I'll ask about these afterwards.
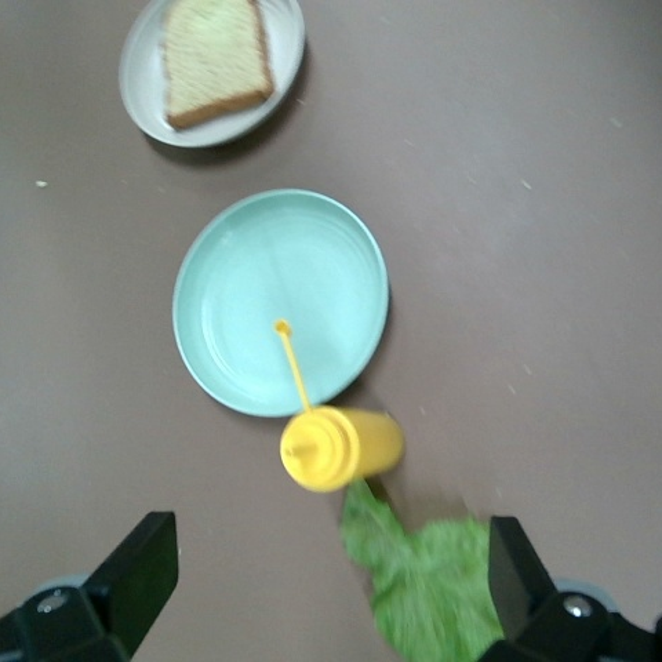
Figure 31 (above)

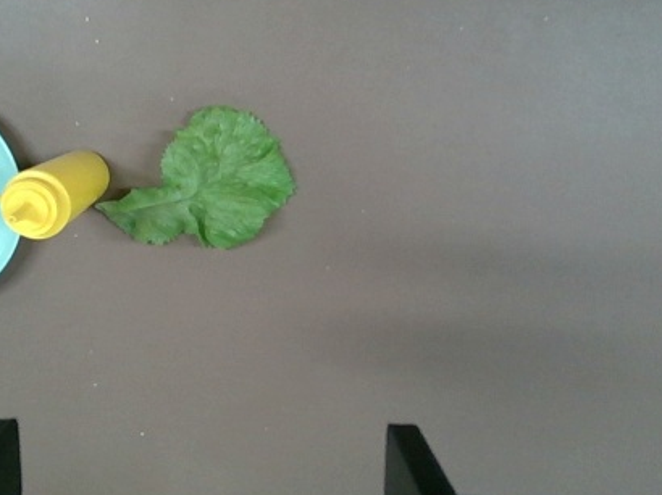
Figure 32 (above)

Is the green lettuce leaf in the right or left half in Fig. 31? right
